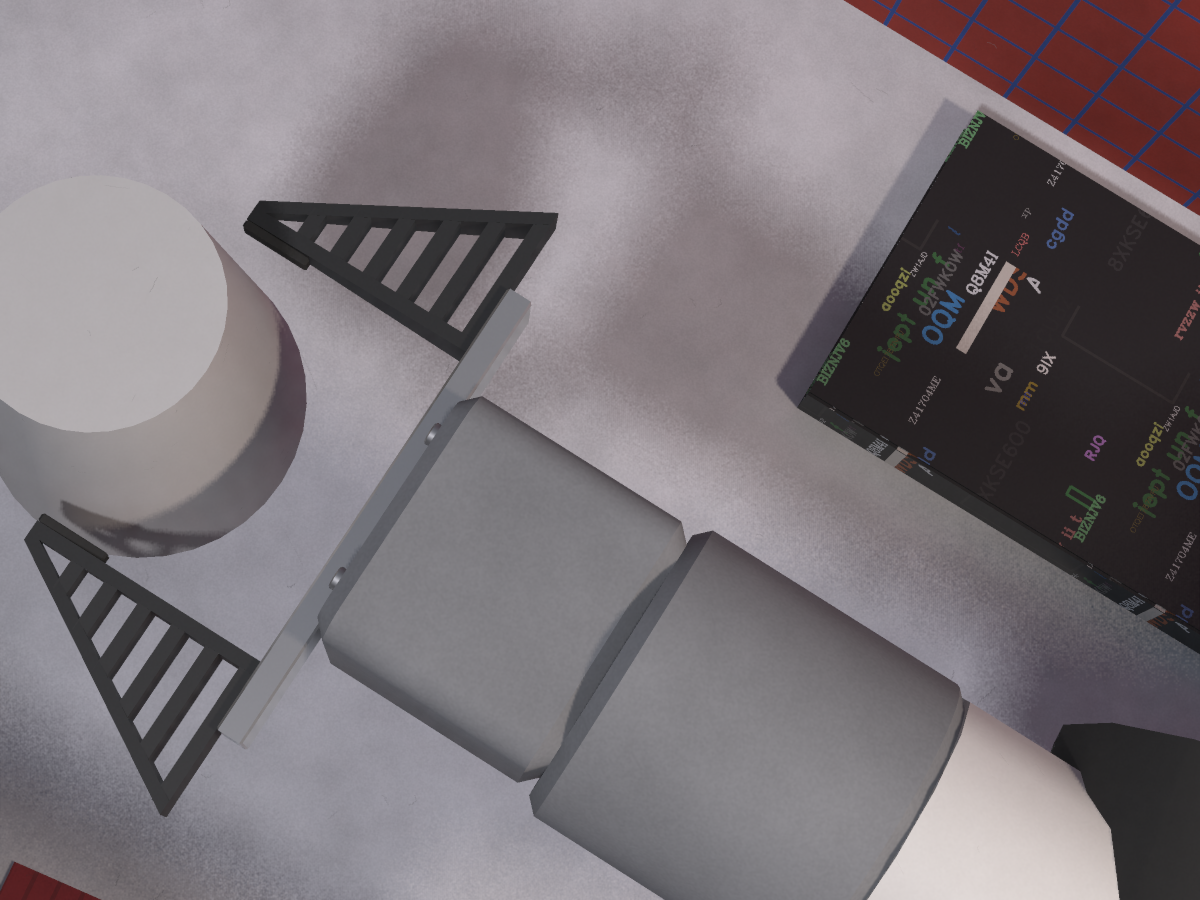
Prompt: The cup @ (138, 371) vs the spot at (820, 513), which is nearer the lens? Return JSON.
Response: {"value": "cup @ (138, 371)"}

Prompt: What's the z-distance of the spot at (1, 488) from the camera? Measure in centimeters. Round it. Return JSON.
Response: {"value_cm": 79}

Prompt: How far is the spot at (739, 773) from where the picture was taken? Measure in centimeters. Round it. Return JSON.
Response: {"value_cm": 45}

Prompt: depth of the spot at (970, 241)
Measure in centimeters. Round it. Return JSON.
Response: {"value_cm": 83}

